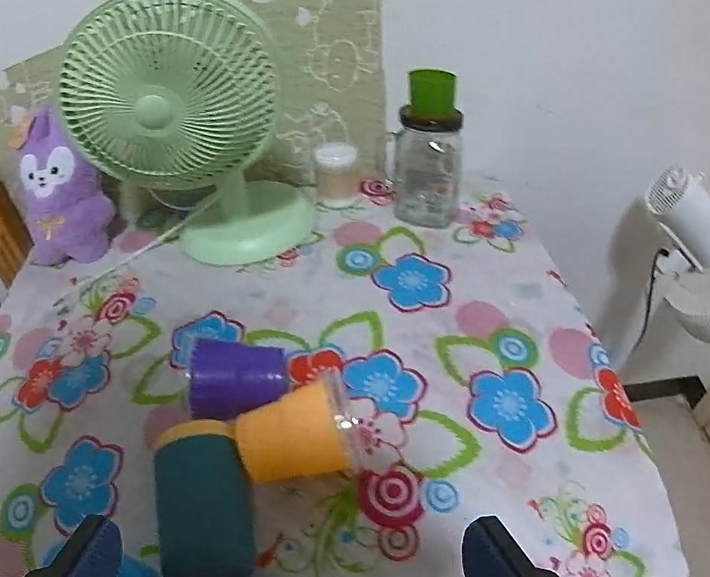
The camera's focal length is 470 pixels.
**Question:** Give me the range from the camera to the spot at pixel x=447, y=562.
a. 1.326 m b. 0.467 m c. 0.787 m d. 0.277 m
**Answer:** d. 0.277 m

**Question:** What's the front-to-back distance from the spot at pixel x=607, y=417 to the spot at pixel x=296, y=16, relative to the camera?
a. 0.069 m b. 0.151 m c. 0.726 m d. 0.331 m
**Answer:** b. 0.151 m

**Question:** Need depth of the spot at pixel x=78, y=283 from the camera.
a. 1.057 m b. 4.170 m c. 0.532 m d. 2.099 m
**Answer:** c. 0.532 m

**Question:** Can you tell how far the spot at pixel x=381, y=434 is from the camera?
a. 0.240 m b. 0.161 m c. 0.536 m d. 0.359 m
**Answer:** d. 0.359 m

